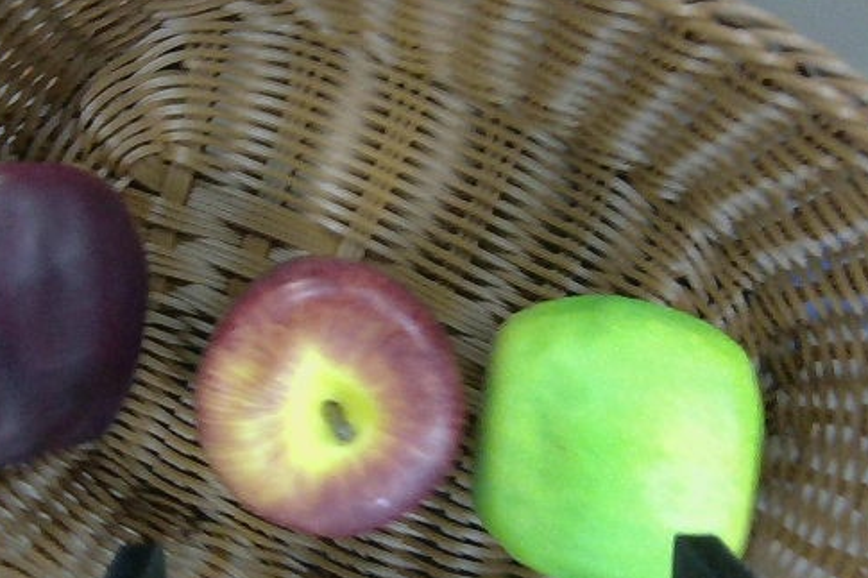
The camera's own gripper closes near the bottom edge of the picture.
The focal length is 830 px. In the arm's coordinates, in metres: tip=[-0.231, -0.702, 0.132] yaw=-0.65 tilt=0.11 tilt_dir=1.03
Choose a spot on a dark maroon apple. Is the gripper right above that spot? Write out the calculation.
Dark maroon apple: pixel (0, 271)
Going straight down, the gripper lands at: (403, 489)
Gap right in the image ~ -0.100 m
Gap up in the image ~ 0.060 m
Image right, in the arm's axes = (cos(yaw), sin(yaw)) = (cos(-0.65), sin(-0.65)) = (0.796, -0.605)
Image up, in the arm's axes = (-sin(yaw), cos(yaw)) = (0.605, 0.796)
Move = gap right * image right + gap up * image up = -0.100 * (0.796, -0.605) + 0.060 * (0.605, 0.796) = (-0.043, 0.108) m
Target = tip + move = (-0.231, -0.702) + (-0.043, 0.108) = (-0.274, -0.594) m
Distance to move = sqrt((-0.043)**2 + 0.108**2) = 0.116 m
Lined up (within 0.02 m)? 0.116 >= 0.02, so no
